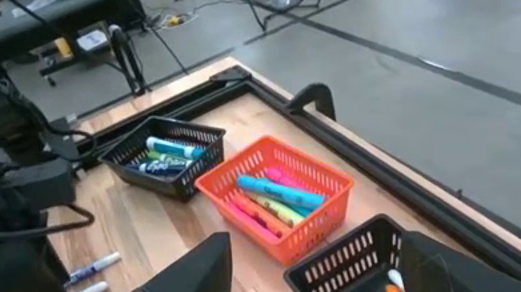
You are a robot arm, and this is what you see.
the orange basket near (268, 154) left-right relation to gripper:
Left.
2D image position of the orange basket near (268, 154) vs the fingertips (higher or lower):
Higher.
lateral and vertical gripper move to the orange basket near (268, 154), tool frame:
Left by 19 millimeters, then down by 116 millimeters.
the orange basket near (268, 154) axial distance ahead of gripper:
421 millimeters.
